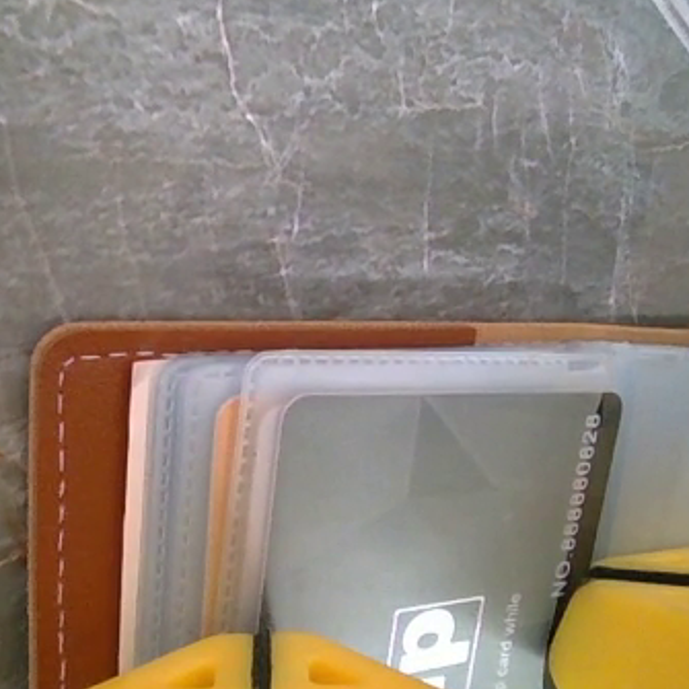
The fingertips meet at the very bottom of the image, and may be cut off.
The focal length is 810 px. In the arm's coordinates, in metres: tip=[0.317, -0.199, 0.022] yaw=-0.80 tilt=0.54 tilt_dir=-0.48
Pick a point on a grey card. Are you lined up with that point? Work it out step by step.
Grey card: pixel (434, 517)
Spot straight below the gripper: (212, 621)
Error right in the picture: about 0.027 m
Error up in the picture: about 0.013 m
Picture right, in the arm's axes = (cos(yaw), sin(yaw)) = (cos(-0.80), sin(-0.80)) = (0.697, -0.717)
Picture up, in the arm's axes = (-sin(yaw), cos(yaw)) = (0.717, 0.697)
Move = error right * picture right + error up * picture up = 0.027 * (0.697, -0.717) + 0.013 * (0.717, 0.697) = (0.028, -0.010) m
Target = tip + move = (0.317, -0.199) + (0.028, -0.010) = (0.345, -0.209) m
Length of the move = sqrt(0.028^2 + (-0.010)^2) = 0.030 m
Lined up (within 0.02 m)? 0.030 >= 0.02, so no
